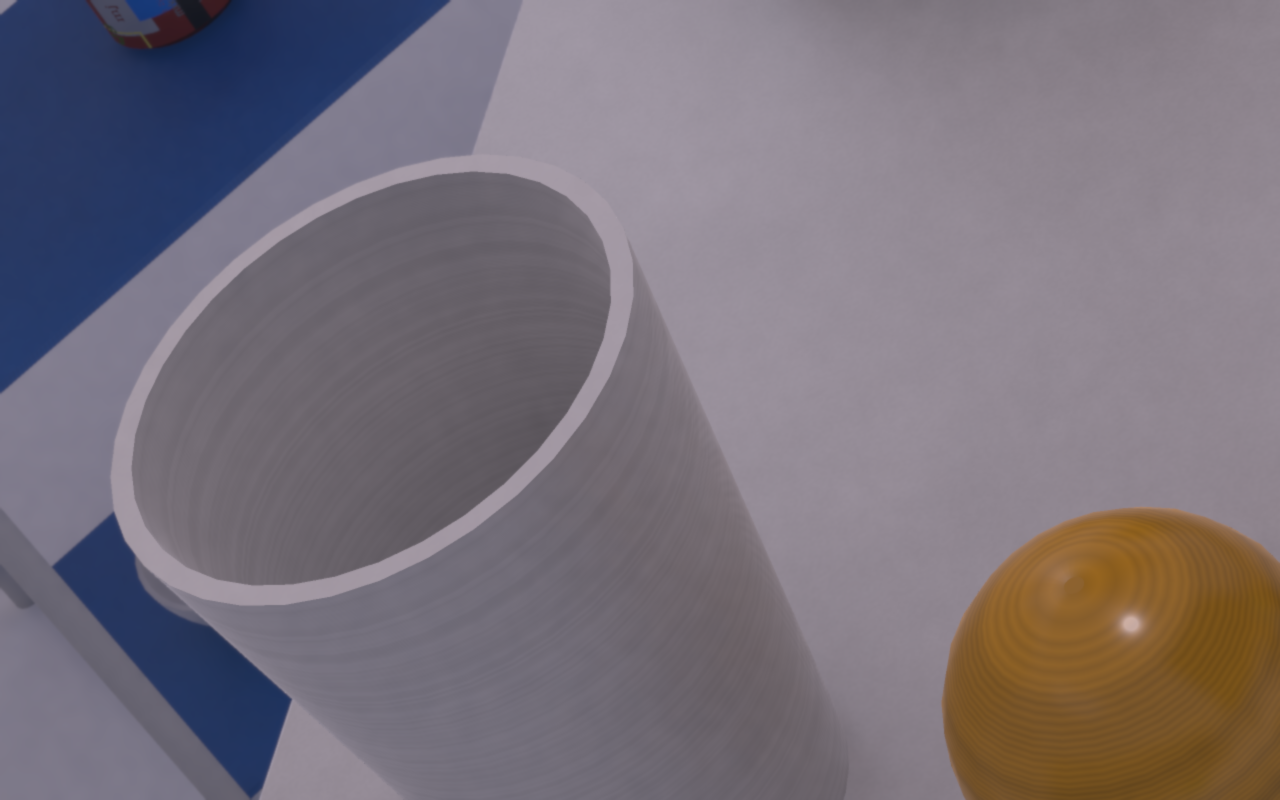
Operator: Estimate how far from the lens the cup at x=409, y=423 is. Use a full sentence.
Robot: In this image, the depth of the cup at x=409, y=423 is roughly 50.0 cm.
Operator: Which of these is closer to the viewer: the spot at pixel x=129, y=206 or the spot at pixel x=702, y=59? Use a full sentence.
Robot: Comparing the spot at pixel x=129, y=206 with the spot at pixel x=702, y=59, the nearer to the camera is the spot at pixel x=702, y=59.
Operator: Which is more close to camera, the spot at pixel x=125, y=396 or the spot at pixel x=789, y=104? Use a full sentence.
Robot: Comparing the spot at pixel x=125, y=396 with the spot at pixel x=789, y=104, the nearer to the camera is the spot at pixel x=789, y=104.
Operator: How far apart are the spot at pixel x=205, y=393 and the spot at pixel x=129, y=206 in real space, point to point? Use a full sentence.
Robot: The real-world distance between the spot at pixel x=205, y=393 and the spot at pixel x=129, y=206 is approximately 131.1 cm.
